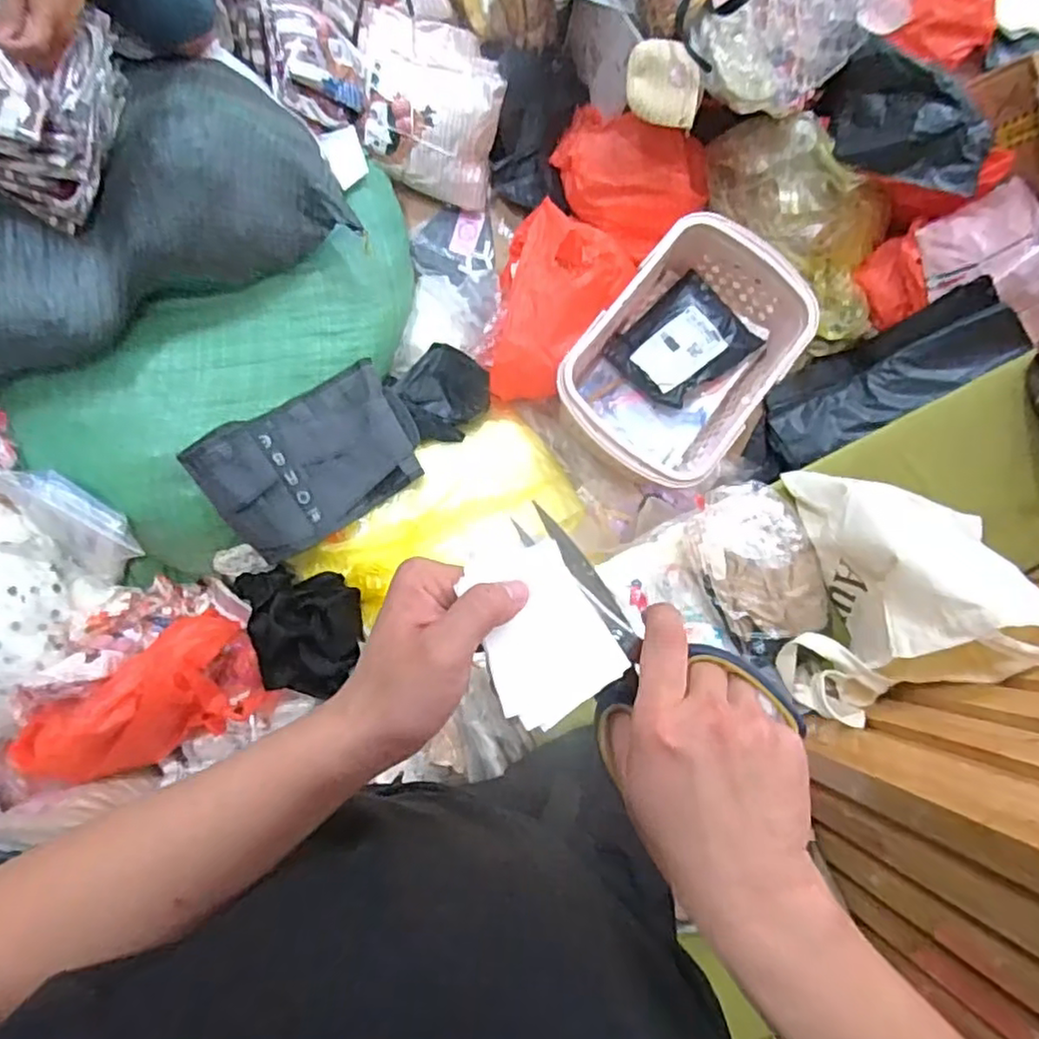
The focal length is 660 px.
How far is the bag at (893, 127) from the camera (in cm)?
114.3
